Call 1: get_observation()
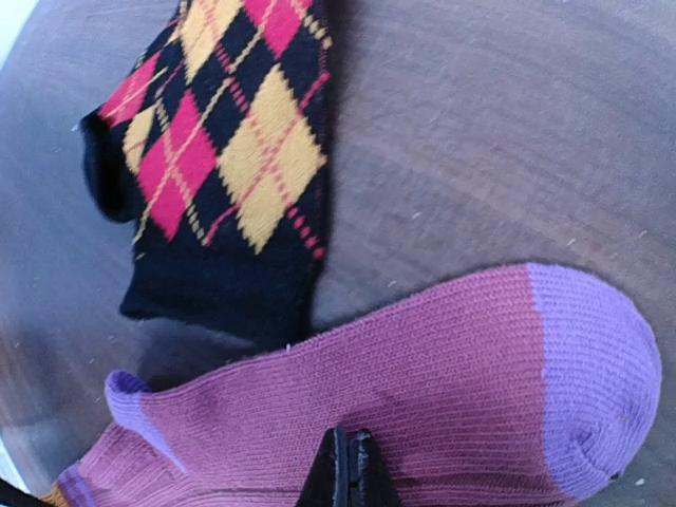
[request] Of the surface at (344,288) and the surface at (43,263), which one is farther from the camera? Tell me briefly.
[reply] It's the surface at (43,263).
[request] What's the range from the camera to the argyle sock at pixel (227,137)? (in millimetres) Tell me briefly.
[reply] Roughly 109 millimetres.
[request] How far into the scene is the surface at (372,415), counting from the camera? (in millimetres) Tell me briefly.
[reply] Estimated at 87 millimetres.
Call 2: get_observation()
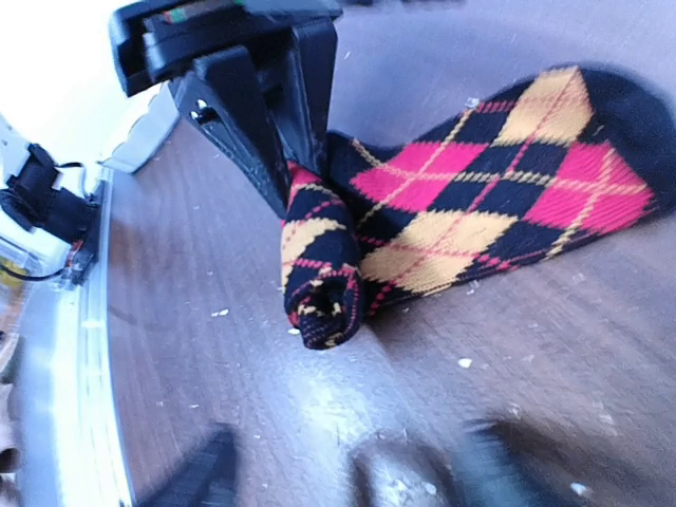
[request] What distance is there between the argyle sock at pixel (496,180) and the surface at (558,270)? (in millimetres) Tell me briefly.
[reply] Around 40 millimetres, point to point.
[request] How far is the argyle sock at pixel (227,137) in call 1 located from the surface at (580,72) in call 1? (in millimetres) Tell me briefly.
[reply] 115 millimetres
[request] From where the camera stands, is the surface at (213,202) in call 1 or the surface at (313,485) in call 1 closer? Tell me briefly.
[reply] The surface at (313,485) in call 1 is nearer the lens.
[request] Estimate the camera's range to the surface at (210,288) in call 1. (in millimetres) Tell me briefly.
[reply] Maybe 109 millimetres.
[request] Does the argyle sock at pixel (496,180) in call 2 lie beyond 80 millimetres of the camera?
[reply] yes
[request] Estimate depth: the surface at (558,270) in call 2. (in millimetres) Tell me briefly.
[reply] Somewhere near 103 millimetres.
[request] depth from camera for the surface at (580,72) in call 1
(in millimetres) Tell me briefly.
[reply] Around 84 millimetres.
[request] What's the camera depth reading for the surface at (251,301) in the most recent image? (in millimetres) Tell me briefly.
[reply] Roughly 172 millimetres.
